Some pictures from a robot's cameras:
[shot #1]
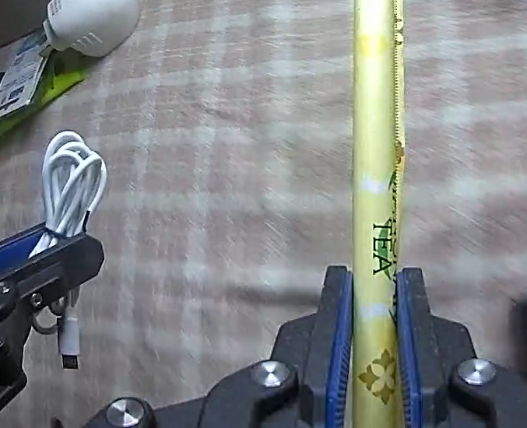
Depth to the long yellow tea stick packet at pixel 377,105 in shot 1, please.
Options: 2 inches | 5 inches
5 inches
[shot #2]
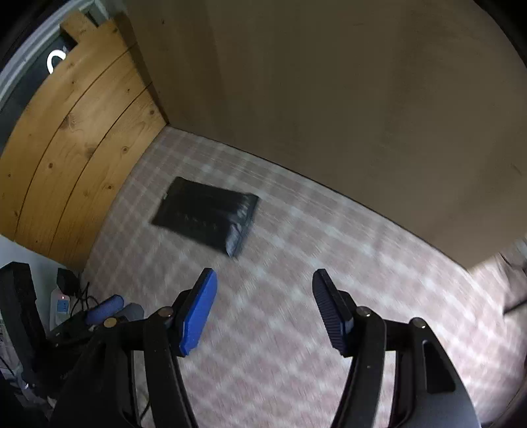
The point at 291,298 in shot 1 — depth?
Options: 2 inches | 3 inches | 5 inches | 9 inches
9 inches
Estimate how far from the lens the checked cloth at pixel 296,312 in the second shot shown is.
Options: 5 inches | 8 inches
8 inches
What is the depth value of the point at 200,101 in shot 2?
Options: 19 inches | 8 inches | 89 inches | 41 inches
8 inches
